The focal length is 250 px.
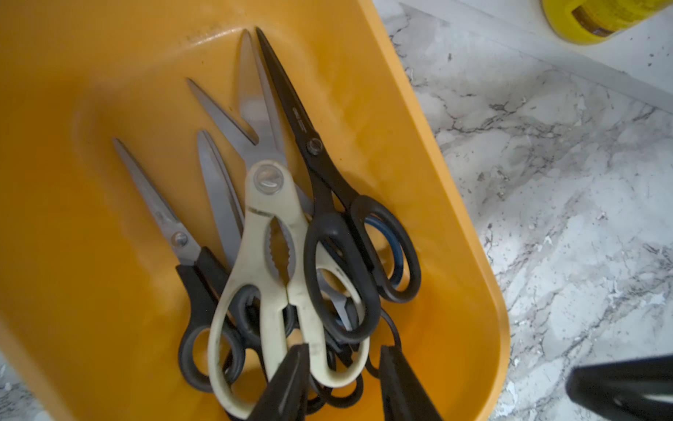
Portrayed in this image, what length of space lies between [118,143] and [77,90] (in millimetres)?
29

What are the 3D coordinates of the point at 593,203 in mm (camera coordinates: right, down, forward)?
(229, -6, 212)

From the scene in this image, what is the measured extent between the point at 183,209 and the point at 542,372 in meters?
0.298

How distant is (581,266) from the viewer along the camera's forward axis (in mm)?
209

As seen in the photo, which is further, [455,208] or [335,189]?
[335,189]

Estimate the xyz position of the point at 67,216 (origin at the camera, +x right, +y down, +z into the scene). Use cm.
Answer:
(-12.0, 0.2, 11.3)

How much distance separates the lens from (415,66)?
0.180 metres

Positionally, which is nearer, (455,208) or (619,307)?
(455,208)

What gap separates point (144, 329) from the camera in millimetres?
124

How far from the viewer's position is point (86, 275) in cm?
11.0

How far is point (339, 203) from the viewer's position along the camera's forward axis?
0.469 ft

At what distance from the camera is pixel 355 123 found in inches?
5.73

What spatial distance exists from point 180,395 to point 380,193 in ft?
0.473

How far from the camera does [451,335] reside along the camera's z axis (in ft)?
0.404

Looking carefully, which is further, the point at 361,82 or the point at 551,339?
the point at 551,339

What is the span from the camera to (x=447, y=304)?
13.0cm

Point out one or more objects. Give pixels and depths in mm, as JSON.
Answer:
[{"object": "box", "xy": [426, 154], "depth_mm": 103}, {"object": "cream shears", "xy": [271, 207], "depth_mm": 118}, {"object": "scissors", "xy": [216, 184], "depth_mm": 142}]

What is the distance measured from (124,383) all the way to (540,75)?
32.4 centimetres
